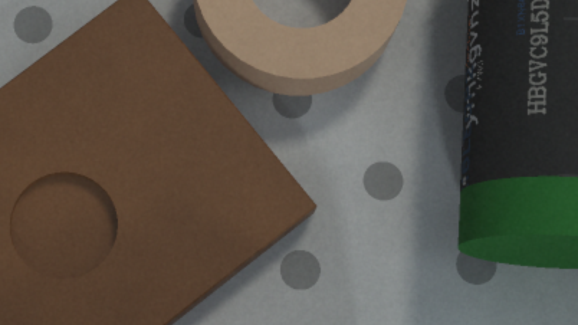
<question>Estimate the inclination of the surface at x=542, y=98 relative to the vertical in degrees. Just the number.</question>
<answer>65</answer>
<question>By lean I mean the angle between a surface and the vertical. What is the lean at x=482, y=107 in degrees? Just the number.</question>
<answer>25</answer>
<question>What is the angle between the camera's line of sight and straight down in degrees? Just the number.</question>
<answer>13</answer>
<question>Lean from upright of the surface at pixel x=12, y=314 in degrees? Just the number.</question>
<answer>90</answer>
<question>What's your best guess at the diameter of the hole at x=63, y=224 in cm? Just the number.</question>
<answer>3.0</answer>
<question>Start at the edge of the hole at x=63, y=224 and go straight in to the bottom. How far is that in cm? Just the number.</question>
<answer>0.3</answer>
